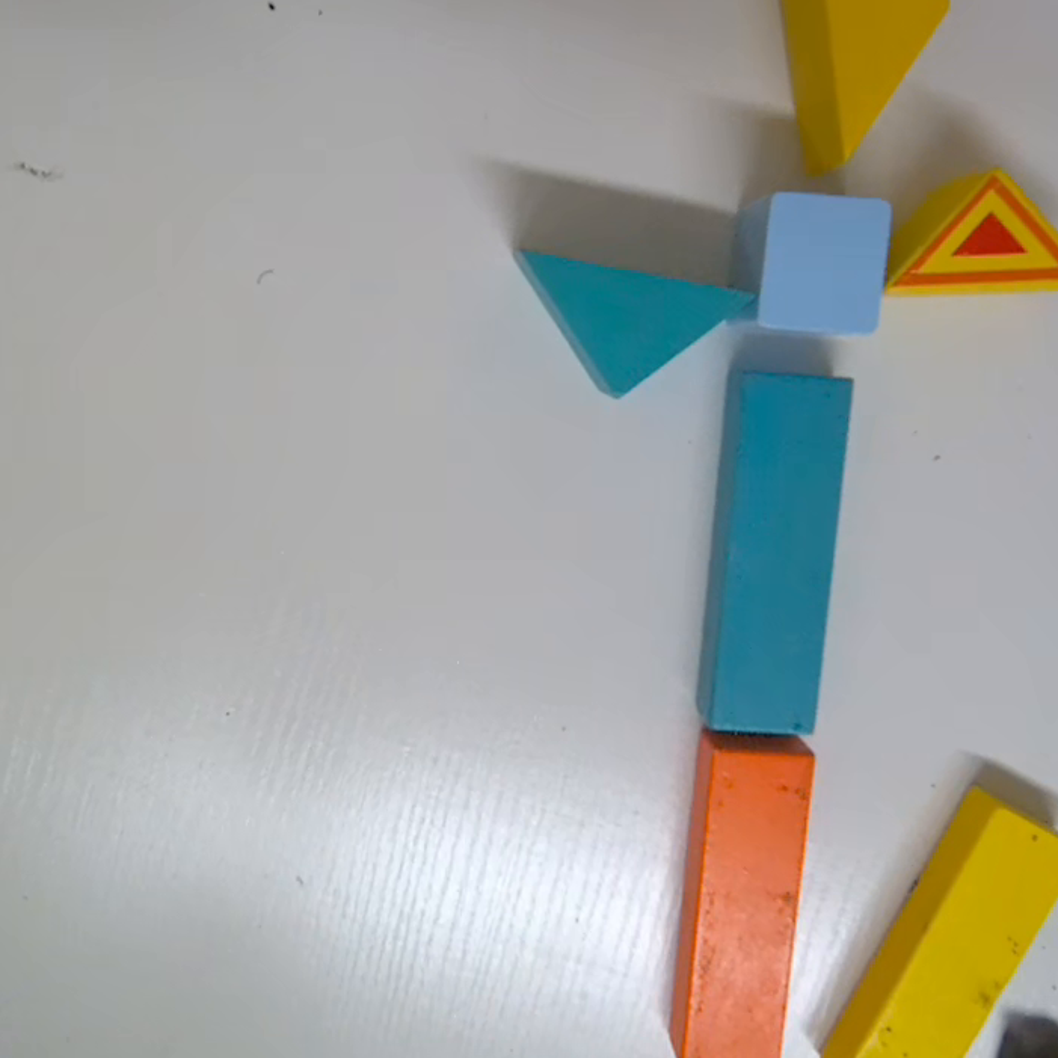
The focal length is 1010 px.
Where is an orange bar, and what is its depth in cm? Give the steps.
Location: (752, 773)
Edge pixels: (685, 898), (796, 910)
Span in the image = √((796 - 685)² + (910 - 898)²) = 112 px
Physical span ≈ 3.1 cm
Distance from the camera = focal length × physical span / span in the image = 1010 × 3.1 / 112 = 28.0 cm
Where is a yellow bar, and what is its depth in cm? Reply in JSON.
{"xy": [993, 880], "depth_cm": 28.2}
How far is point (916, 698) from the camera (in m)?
0.29
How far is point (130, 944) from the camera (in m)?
0.29
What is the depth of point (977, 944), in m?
0.28
